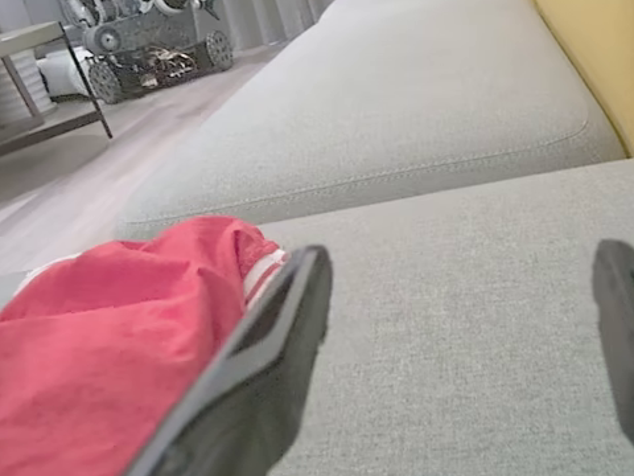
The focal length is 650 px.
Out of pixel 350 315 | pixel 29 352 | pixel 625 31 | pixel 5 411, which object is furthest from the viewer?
pixel 625 31

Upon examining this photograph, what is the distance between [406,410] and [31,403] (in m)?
0.139

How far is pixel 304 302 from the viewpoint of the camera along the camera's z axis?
9.9 cm

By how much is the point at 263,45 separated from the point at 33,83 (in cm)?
119.3

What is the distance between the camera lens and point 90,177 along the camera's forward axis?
2255 millimetres

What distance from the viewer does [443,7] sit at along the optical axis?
1.255 m

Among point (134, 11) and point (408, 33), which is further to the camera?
point (134, 11)

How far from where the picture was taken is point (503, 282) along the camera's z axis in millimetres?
319

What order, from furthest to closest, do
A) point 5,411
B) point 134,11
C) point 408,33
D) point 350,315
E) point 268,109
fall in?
point 134,11
point 408,33
point 268,109
point 350,315
point 5,411

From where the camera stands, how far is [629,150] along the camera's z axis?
62.9 cm

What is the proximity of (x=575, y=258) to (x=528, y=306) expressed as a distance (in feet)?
0.149

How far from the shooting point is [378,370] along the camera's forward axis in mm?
290

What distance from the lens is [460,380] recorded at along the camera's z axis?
0.267 metres

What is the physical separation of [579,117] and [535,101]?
5.4 cm

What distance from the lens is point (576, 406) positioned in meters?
0.235

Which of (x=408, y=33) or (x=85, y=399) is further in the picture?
(x=408, y=33)

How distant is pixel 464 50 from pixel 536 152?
1.043 feet

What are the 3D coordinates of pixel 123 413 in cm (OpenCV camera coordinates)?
(-7.2, 6.6, 27.0)

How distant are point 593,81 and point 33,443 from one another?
72.3 cm

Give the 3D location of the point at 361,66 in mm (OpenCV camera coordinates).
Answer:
(62, -241, 917)

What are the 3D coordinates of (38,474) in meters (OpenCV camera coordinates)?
(-0.092, 0.079, 0.244)

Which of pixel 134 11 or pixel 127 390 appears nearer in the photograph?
pixel 127 390

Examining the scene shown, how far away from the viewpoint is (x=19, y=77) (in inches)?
131.99
